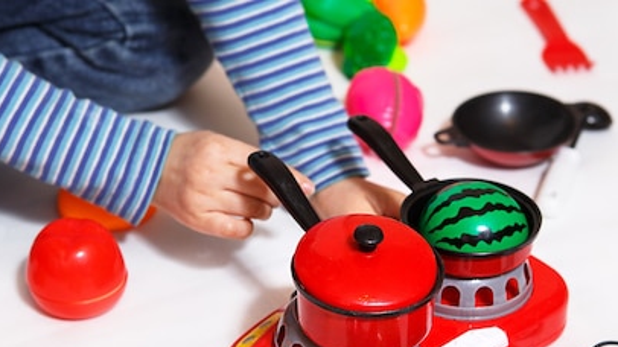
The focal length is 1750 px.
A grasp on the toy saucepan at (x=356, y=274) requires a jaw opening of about 6.4 centimetres.
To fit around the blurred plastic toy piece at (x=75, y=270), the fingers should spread 4.9 centimetres.
